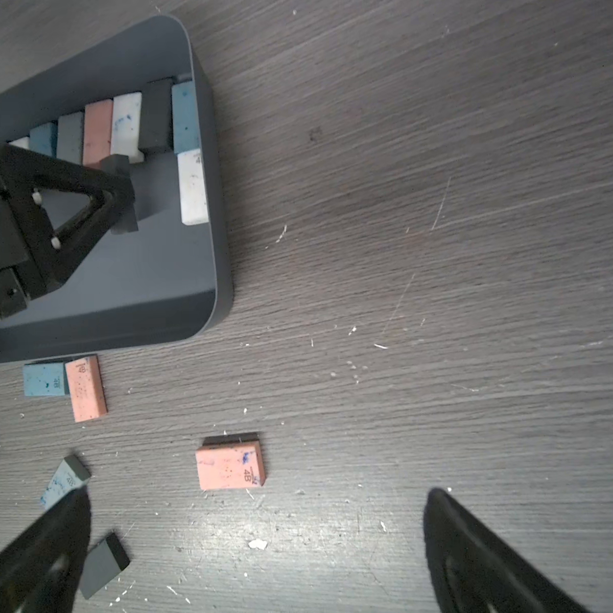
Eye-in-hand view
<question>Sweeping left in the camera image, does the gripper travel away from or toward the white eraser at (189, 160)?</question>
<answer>Toward</answer>
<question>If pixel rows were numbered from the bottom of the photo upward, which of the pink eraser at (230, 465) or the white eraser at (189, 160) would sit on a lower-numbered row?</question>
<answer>The pink eraser</answer>
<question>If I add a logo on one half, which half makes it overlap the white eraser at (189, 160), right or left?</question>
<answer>Left</answer>
